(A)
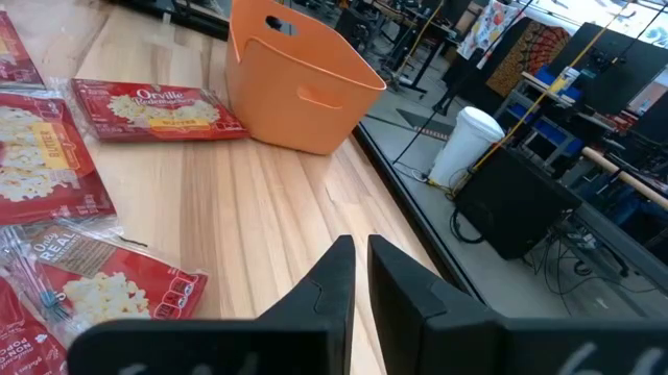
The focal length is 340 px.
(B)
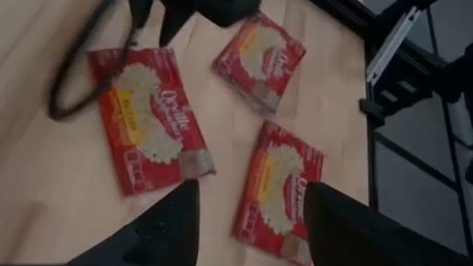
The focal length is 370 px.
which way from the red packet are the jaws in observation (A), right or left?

Right

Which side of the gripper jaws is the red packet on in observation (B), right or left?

Left

